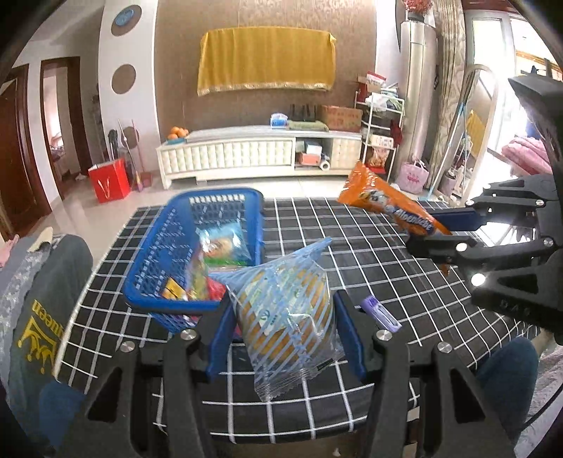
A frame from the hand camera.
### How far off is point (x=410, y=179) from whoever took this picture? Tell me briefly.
Somewhere near 5.4 feet.

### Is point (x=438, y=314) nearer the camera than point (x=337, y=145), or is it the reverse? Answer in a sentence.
Point (x=438, y=314) is the nearer one.

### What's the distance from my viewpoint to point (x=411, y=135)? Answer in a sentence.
It's roughly 5.0 feet from the lens.

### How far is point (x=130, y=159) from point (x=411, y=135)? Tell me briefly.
About 8.6 feet, straight-line.

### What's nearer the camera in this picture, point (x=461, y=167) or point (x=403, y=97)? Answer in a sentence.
I'd say point (x=403, y=97).

